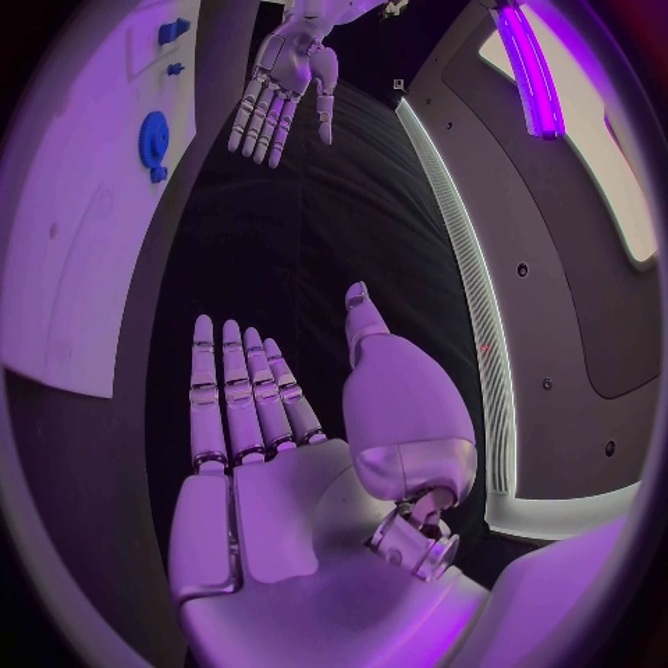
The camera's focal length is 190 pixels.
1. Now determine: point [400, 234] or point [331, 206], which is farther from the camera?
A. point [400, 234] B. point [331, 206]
A. point [400, 234]
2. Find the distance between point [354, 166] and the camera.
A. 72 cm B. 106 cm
B. 106 cm
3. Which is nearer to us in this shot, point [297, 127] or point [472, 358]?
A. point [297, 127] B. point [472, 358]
A. point [297, 127]
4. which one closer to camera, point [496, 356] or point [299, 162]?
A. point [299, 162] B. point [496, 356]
A. point [299, 162]
